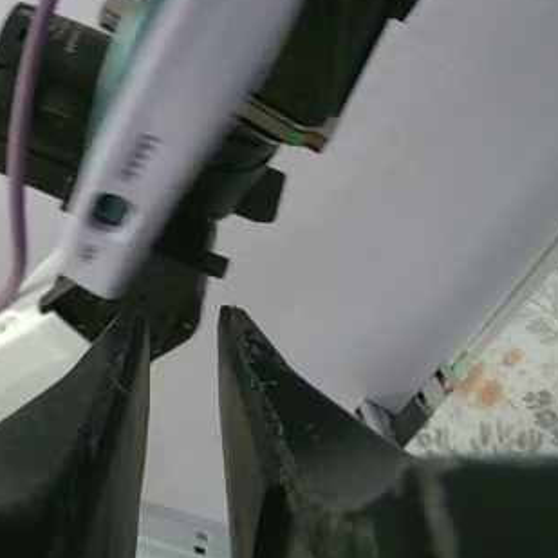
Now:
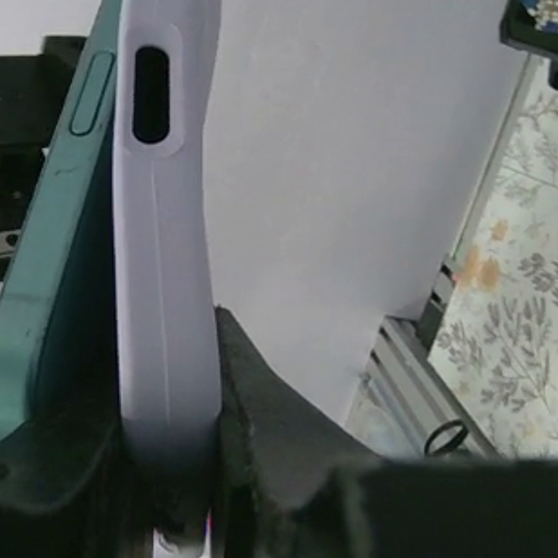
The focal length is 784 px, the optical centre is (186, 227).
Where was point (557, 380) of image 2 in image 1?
hidden
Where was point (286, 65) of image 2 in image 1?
[363, 139]
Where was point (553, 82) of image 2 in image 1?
out of view
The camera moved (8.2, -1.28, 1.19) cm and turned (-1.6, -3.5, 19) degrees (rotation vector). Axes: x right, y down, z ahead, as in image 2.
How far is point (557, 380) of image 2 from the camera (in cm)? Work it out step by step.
Same point in image 1: hidden, so can't triangulate
Depth by eye ≈ 54.4 cm
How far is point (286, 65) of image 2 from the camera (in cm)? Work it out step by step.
Same point in image 1: (363, 139)
Lens distortion: small
With the camera's turn undone = (363, 139) rotated by (1.6, 3.5, -19) degrees = (371, 54)
Shift in x = 371 − 286 = 85 px
Pixels from centre = 371 − 186 = 185 px
Depth = (focal length × move right − pixels from centre × move ahead) ÷ shift = (784 × 8.2 − 185 × 1.19) ÷ 85 = (6428.8 − 220.15) ÷ 85 = 6208.65 ÷ 85 = 73.0 cm
